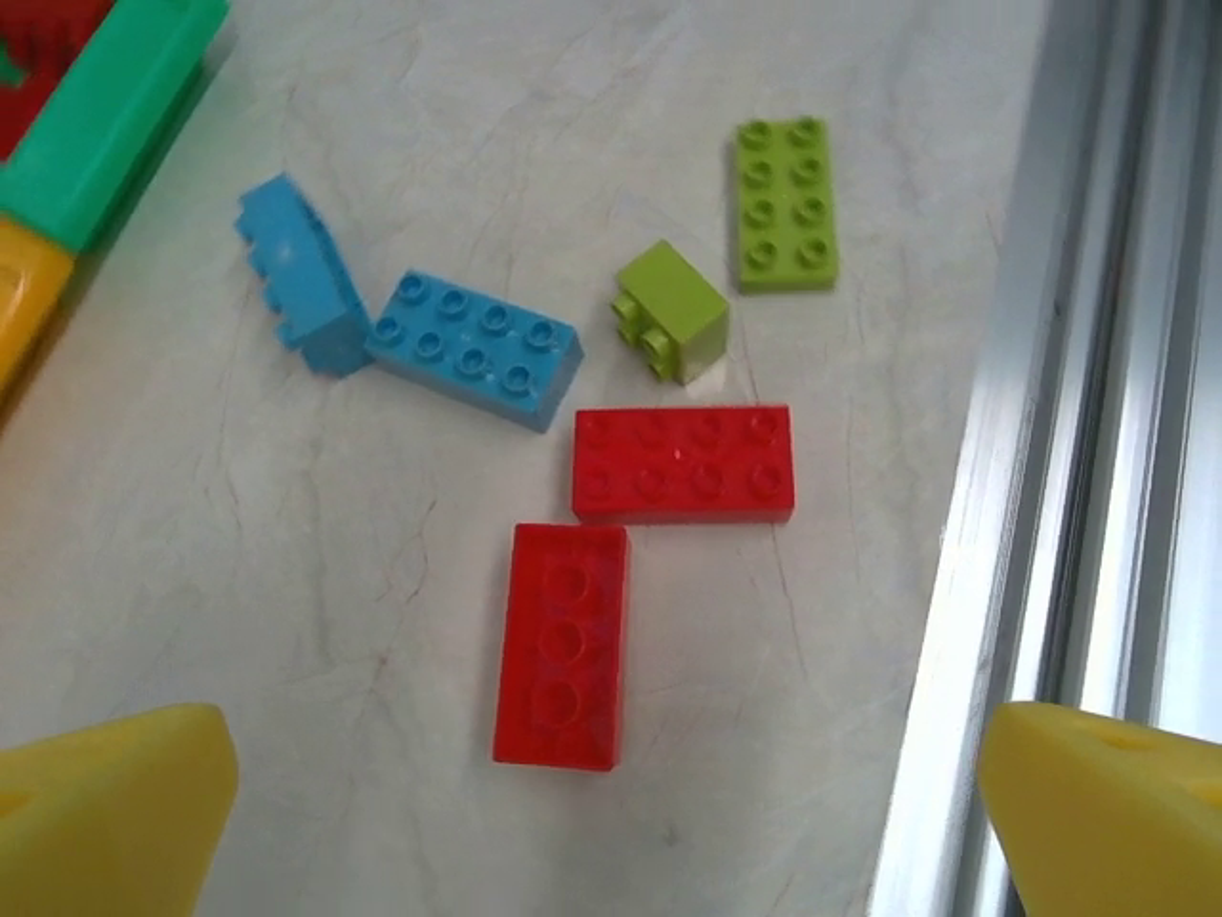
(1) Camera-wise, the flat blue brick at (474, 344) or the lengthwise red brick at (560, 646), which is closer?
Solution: lengthwise red brick
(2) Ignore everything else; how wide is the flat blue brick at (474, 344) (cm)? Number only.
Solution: 3.3
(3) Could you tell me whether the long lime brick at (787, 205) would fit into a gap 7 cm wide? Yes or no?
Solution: yes
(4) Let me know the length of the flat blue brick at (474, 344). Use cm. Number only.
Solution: 6.7
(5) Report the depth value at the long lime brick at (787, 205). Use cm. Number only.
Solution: 25.0
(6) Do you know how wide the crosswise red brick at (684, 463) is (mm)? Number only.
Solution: 34
